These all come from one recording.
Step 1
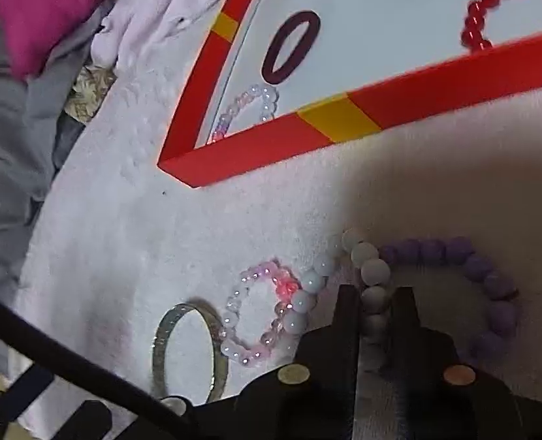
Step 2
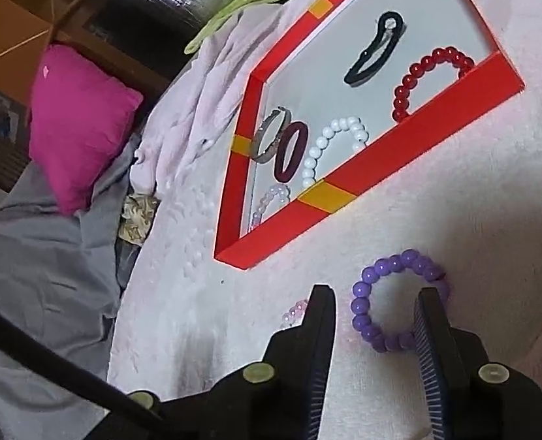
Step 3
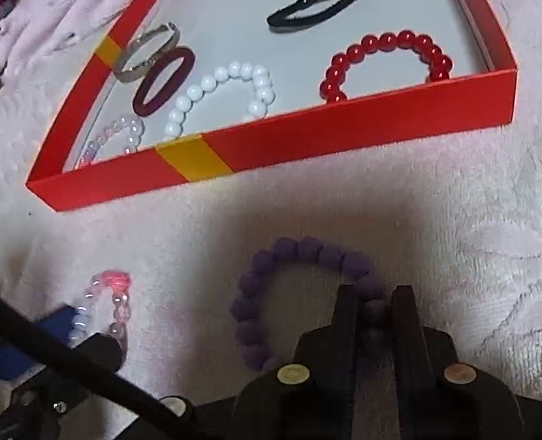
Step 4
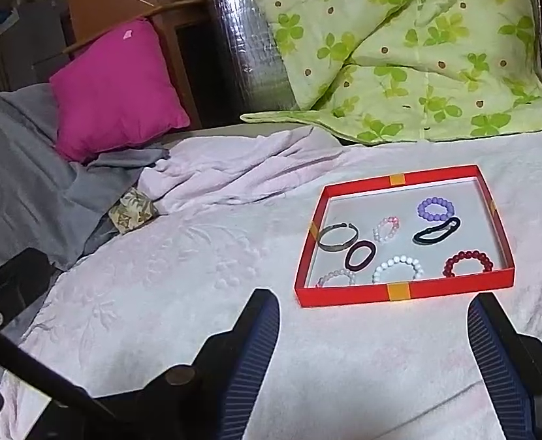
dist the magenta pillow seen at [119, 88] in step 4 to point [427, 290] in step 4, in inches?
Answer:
36.6 inches
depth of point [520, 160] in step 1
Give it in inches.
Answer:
4.7 inches
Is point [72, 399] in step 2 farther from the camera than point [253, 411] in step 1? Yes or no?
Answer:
Yes
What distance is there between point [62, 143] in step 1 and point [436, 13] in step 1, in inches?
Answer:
28.4 inches
